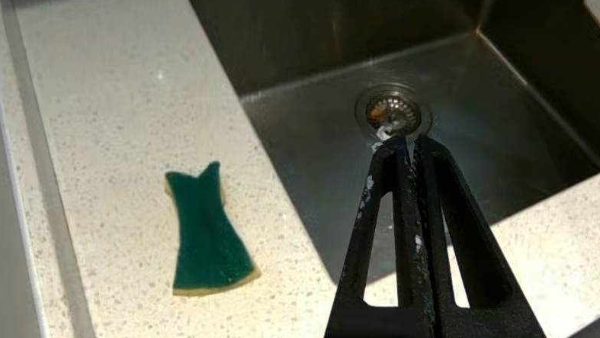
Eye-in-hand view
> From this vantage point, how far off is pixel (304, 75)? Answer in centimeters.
The camera is 75.2 centimeters from pixel (304, 75).
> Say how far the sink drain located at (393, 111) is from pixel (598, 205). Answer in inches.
approx 15.1 inches
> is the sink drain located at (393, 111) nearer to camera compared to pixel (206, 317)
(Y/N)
N
